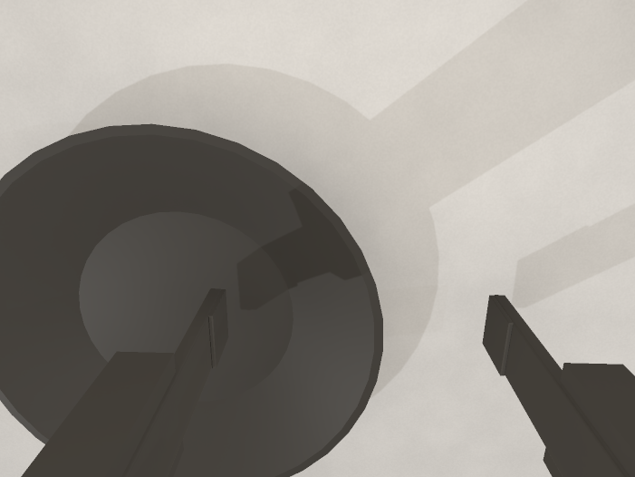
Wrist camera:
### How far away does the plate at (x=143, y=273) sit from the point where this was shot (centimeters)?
17.3 cm

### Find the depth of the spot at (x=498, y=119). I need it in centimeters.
15.3 cm

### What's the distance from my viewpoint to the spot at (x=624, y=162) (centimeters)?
15.6 cm

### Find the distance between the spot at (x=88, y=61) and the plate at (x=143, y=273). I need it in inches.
2.8 in

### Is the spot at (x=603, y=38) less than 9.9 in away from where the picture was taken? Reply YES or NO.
YES

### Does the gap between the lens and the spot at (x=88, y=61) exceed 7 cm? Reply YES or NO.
YES

